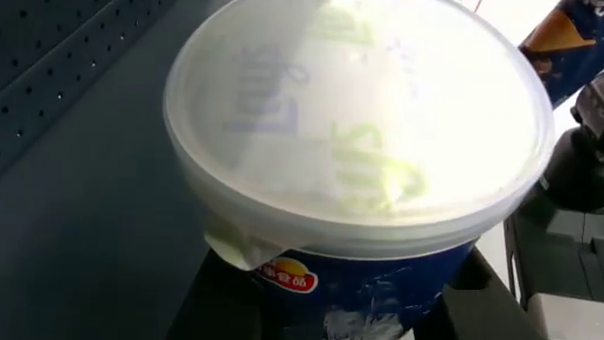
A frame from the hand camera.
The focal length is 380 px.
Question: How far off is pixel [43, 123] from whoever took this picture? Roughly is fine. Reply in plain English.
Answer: Looking through the camera, pixel [43, 123] is about 327 mm away.

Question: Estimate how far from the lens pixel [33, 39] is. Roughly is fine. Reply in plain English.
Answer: The distance between the lens and pixel [33, 39] is 304 mm.

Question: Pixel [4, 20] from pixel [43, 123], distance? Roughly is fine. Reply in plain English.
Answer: The distance of pixel [4, 20] from pixel [43, 123] is about 84 mm.

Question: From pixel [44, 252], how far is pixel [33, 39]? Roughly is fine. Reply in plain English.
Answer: From pixel [44, 252] to pixel [33, 39] it is 169 mm.

